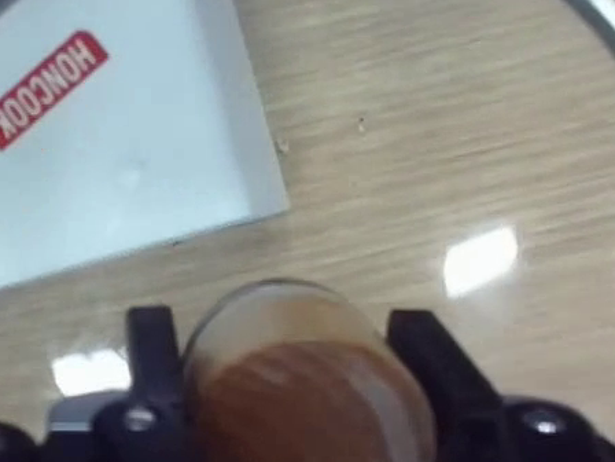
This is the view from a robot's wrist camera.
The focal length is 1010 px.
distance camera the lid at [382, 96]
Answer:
307 mm.
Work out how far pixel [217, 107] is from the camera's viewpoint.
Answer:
250 mm.
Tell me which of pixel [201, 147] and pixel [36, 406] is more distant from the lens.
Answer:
Pixel [36, 406].
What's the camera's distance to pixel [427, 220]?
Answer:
307 mm.
